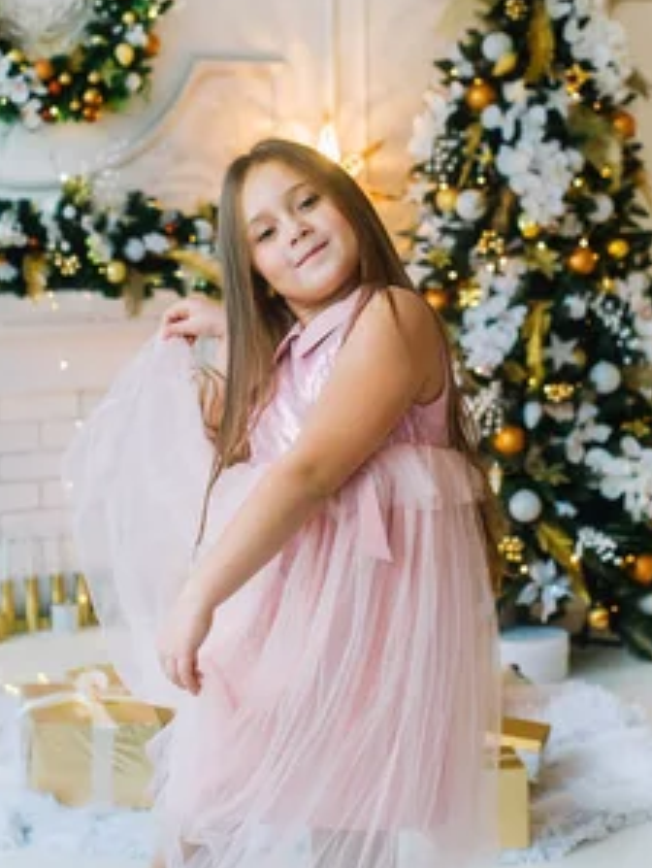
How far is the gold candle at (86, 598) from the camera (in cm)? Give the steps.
Endpoints: (78, 575), (89, 627)
Real size ~ 15.7 cm
Apparent size = sqrt((89 - 78)**2 + (627 - 575)**2) = 53 px
Focal length ~ 1490 px
Distance from the camera = focal length * real size / apparent size = 1490 * 15.7 / 53 = 441.4 cm
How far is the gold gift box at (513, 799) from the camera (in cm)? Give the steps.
Endpoints: (513, 750), (513, 851)
Real size ~ 19.0 cm
Apparent size = 851 - 750 = 101 px
Distance from the camera = focal length * real size / apparent size = 1490 * 19.0 / 101 = 280.3 cm
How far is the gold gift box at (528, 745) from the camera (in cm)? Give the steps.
Endpoints: (530, 718), (531, 782)
Real size ~ 12.8 cm
Apparent size = sqrt((531 - 530)**2 + (782 - 718)**2) = 64 px
Distance from the camera = focal length * real size / apparent size = 1490 * 12.8 / 64 = 298.0 cm
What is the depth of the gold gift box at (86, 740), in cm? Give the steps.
Endpoints: (23, 717), (171, 717)
Real size ~ 29.9 cm
Apparent size = 171 - 23 = 148 px
Distance from the camera = focal length * real size / apparent size = 1490 * 29.9 / 148 = 301.0 cm
